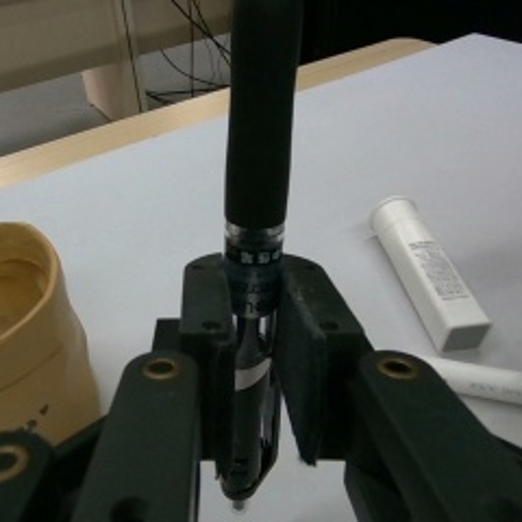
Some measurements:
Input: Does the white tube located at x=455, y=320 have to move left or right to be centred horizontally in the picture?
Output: Left
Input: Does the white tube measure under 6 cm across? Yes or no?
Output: Yes
